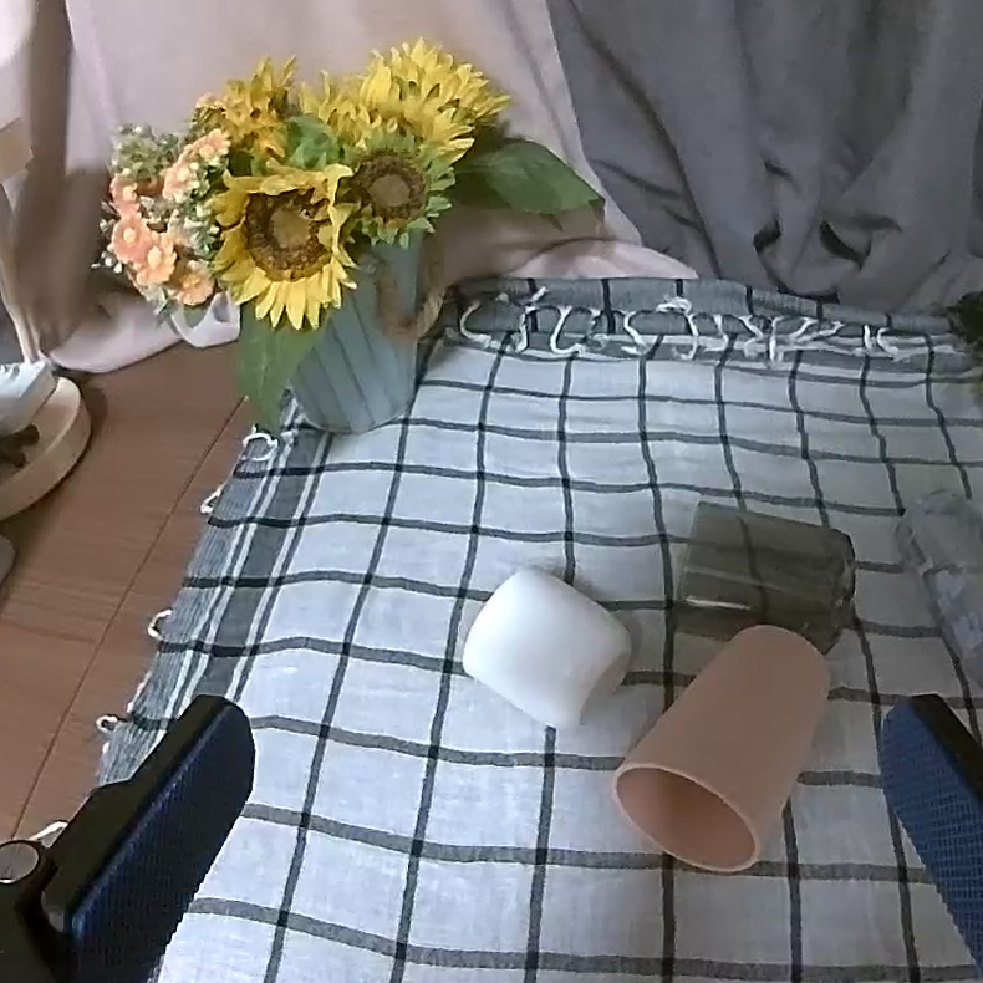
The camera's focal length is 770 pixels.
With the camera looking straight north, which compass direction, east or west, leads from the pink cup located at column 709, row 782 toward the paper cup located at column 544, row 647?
West.

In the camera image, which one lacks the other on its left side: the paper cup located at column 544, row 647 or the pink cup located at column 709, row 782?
The paper cup.

